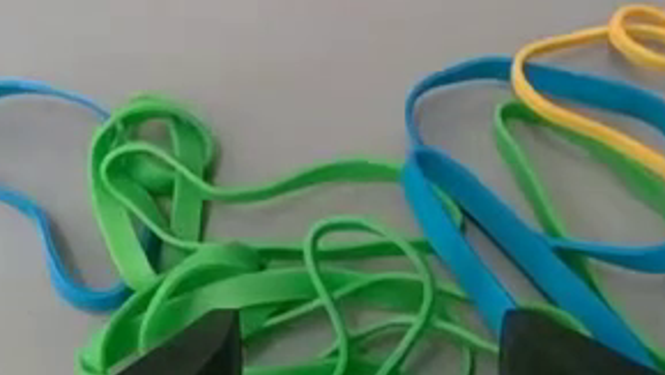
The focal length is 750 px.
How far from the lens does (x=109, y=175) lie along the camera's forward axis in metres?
0.160

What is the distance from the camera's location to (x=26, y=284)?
158mm

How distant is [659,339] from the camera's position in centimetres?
14.4

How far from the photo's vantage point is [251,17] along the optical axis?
193 mm

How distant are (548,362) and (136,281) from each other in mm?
89

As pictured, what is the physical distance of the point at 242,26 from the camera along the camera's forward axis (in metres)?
0.192

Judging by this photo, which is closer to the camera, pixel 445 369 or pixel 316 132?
pixel 445 369

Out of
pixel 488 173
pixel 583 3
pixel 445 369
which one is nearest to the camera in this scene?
pixel 445 369

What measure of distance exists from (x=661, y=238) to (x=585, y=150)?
2.5cm

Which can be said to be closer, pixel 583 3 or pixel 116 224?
pixel 116 224

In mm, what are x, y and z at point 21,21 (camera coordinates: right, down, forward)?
(-84, -45, 198)

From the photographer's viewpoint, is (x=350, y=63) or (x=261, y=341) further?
(x=350, y=63)

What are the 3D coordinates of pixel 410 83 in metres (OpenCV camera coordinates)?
(0.018, -0.024, 0.179)

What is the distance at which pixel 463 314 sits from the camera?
0.480 feet

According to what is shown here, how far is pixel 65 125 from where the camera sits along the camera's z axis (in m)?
0.180

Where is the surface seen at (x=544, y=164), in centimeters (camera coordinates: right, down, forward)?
(4.6, -0.5, 16.5)

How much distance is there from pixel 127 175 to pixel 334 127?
48mm

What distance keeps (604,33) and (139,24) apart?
0.379 ft

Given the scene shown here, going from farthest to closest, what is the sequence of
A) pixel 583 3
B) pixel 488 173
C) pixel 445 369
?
1. pixel 583 3
2. pixel 488 173
3. pixel 445 369

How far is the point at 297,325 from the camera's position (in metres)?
0.148

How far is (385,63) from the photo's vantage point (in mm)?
183

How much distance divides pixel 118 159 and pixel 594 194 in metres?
0.103

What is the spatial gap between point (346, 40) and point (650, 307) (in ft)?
0.305
